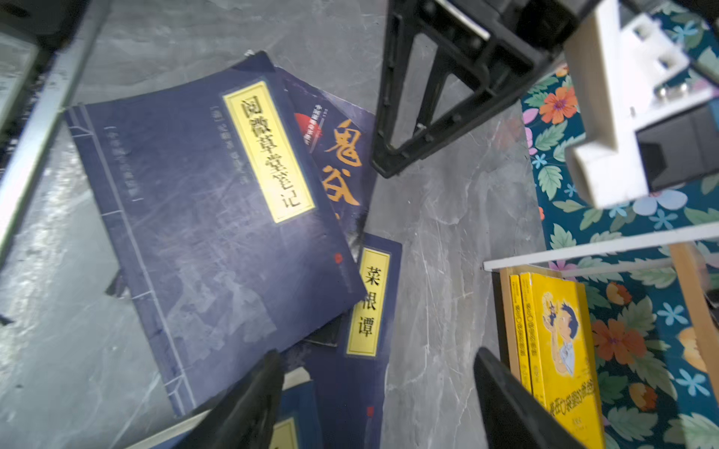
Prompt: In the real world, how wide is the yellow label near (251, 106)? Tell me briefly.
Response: Probably around 0.031 meters.

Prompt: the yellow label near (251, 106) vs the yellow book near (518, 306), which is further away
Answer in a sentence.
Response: The yellow book is further away.

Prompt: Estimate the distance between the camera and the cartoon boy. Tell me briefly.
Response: Roughly 0.356 meters.

